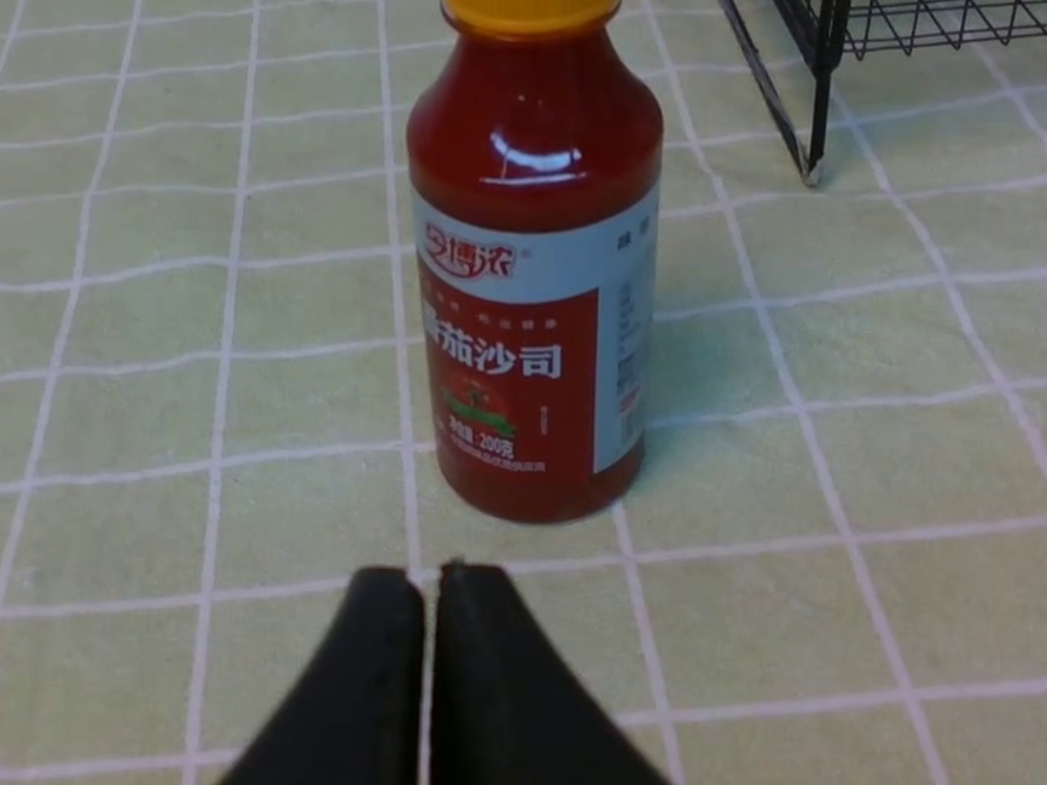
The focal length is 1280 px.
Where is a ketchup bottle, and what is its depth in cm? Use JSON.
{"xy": [537, 130], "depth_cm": 23.2}
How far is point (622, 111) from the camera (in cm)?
23.7
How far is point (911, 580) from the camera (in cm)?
27.4
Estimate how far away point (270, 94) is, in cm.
44.7
